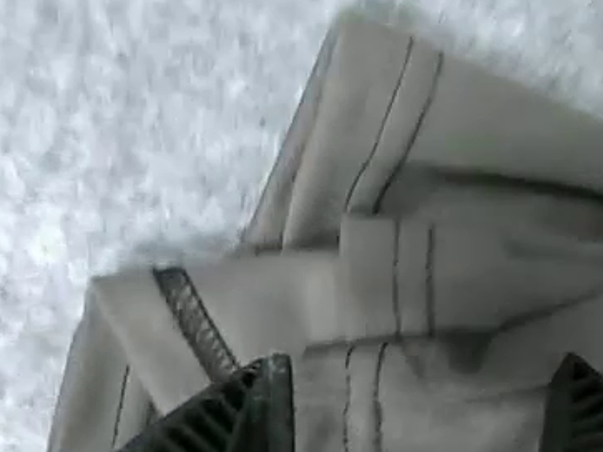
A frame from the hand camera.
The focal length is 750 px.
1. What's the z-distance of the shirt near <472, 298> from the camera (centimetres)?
14.5
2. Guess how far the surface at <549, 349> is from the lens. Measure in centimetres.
14.4
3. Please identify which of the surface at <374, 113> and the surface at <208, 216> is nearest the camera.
surface at <374, 113>
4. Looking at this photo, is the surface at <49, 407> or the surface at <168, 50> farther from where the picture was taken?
surface at <49, 407>
